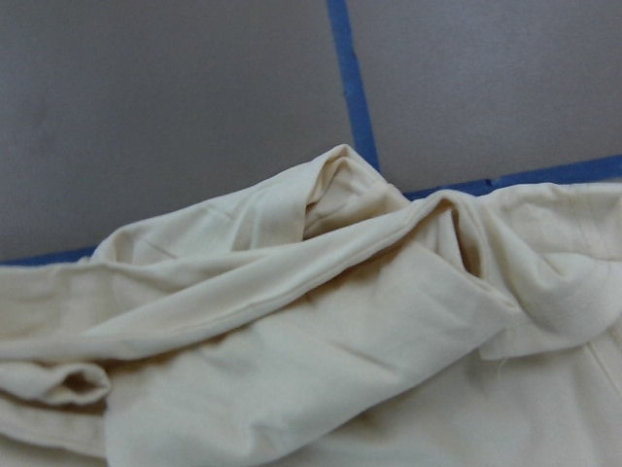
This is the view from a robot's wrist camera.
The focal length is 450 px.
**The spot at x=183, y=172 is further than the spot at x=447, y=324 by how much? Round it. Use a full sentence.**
Subtracting the depth of the spot at x=447, y=324 from that of the spot at x=183, y=172 gives 7 centimetres.

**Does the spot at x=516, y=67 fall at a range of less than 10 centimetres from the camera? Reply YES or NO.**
NO.

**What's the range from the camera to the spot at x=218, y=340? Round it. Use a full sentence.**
Measured from the camera, the spot at x=218, y=340 is 19 centimetres away.

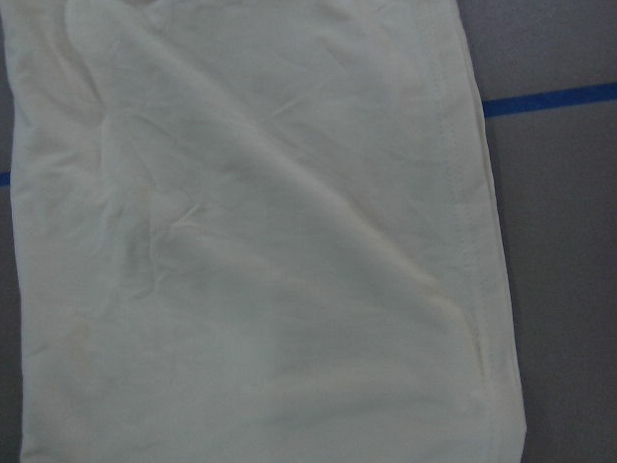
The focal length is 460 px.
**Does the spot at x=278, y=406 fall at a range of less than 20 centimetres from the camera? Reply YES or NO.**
NO.

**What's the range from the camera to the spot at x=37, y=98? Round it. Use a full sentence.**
Measured from the camera, the spot at x=37, y=98 is 33 centimetres away.

